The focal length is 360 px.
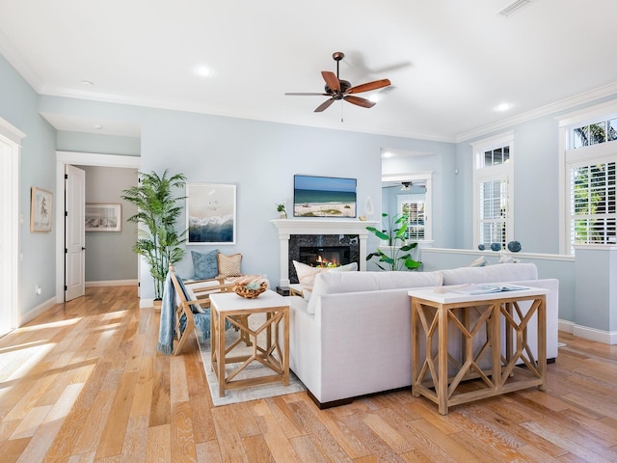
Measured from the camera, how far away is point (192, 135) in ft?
19.1

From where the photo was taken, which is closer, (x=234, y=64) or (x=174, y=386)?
(x=174, y=386)

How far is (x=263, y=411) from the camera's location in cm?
236

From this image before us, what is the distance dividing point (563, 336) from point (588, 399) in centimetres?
193

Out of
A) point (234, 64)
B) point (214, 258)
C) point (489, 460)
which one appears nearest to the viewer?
point (489, 460)

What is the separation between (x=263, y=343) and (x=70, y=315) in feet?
10.3

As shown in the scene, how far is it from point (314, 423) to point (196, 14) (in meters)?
3.69

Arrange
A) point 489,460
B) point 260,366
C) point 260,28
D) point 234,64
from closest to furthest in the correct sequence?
1. point 489,460
2. point 260,366
3. point 260,28
4. point 234,64

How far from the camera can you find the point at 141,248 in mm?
5375

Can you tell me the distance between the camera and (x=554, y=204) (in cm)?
568

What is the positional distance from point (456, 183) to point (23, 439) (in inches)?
303

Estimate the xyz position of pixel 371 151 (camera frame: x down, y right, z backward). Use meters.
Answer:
(-1.55, 1.23, -7.04)

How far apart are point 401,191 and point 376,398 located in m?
9.33

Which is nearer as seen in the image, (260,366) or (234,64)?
(260,366)

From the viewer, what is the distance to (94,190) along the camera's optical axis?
7906 mm

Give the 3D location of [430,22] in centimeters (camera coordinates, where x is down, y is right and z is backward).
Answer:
(-208, 121, -359)

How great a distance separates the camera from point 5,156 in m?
4.25

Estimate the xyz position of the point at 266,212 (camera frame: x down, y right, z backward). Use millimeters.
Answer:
(-325, -726, -6242)

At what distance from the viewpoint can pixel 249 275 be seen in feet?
19.4

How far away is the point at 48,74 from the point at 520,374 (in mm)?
6304

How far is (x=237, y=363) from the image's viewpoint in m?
3.21

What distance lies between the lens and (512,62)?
4379mm

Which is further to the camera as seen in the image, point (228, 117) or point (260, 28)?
point (228, 117)
